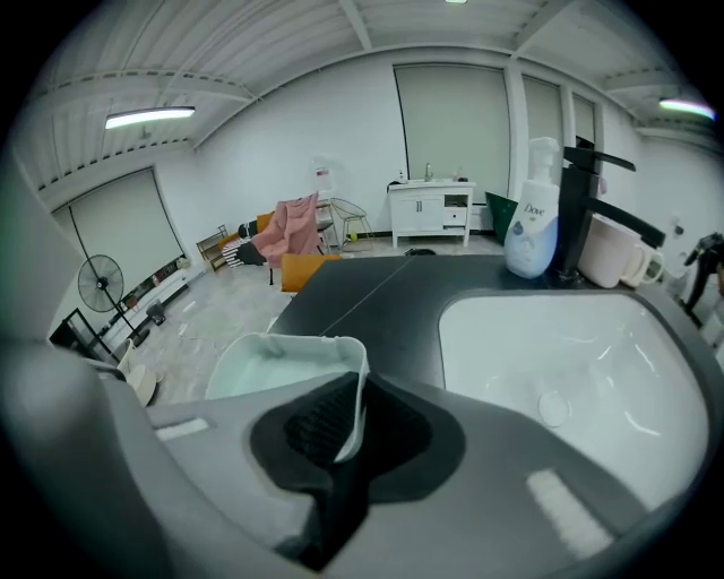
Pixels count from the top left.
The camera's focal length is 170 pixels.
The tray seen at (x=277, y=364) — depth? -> 0.13 m
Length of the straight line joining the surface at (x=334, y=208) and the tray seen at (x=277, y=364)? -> 2.36 m
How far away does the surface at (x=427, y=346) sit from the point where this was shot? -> 0.14 m
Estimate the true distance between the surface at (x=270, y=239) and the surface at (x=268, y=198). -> 1.50 m
